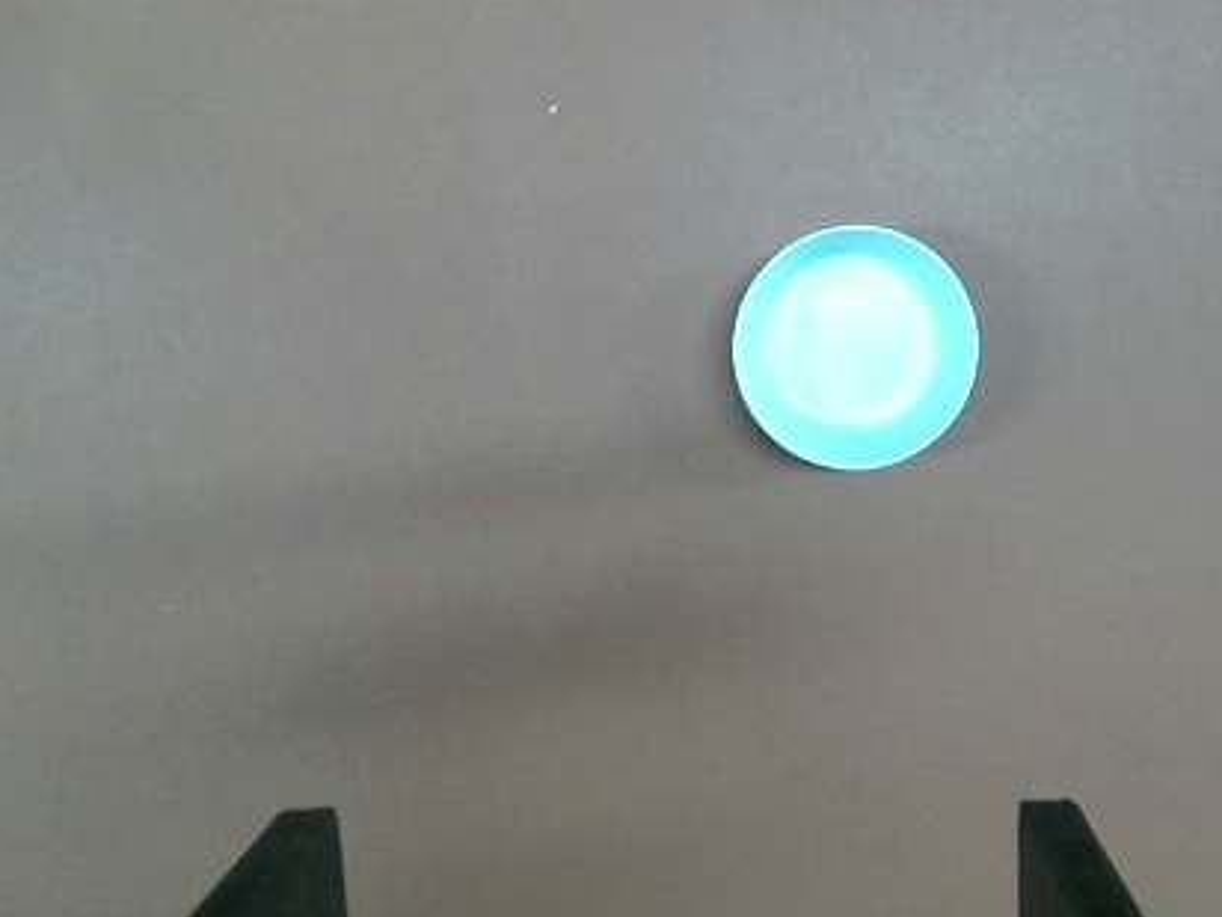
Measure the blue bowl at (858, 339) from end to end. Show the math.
Real size ~ 12.1 cm
Endpoints: (855, 227), (855, 470)
Size in pixels = 470 - 227 = 243 px
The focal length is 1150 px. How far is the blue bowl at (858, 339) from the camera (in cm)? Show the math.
Distance = focal length * real size / size in pixels = 1150 * 12.1 / 243 = 57.3 cm
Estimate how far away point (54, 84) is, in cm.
59.5
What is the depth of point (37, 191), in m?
0.602
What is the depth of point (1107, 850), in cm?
62.8
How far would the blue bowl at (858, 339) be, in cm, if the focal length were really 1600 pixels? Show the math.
Distance = focal length * real size / size in pixels = 1600 * 12.1 / 243 = 79.7 cm
